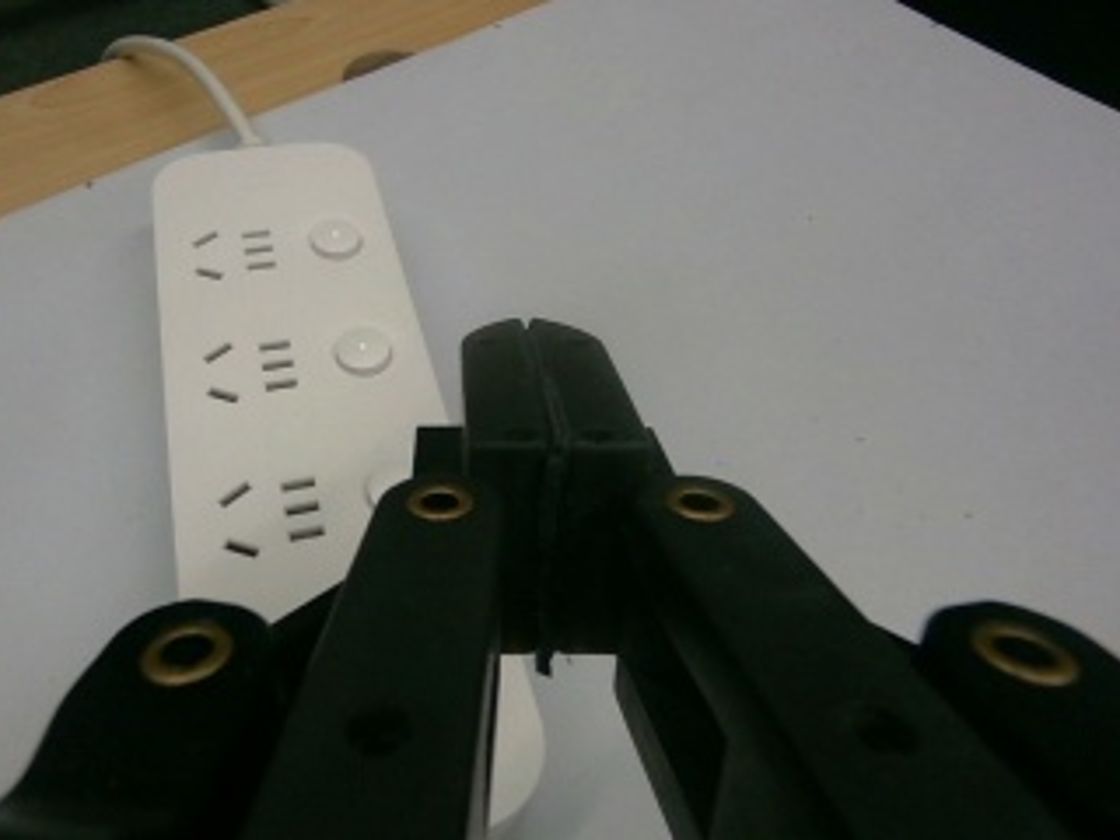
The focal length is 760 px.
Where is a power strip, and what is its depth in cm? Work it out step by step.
Pixel: (302, 386)
Endpoints: (164, 389), (433, 371)
Span in pixels = sqrt((433 - 164)**2 + (389 - 371)**2) = 270 px
Actual span ~ 6.7 cm
Distance = focal length * actual span / span in pixels = 760 * 6.7 / 270 = 18.9 cm
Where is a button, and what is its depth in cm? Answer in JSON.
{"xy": [362, 348], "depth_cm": 19.8}
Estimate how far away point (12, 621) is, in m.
0.184
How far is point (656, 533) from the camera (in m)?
0.074
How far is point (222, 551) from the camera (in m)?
0.164
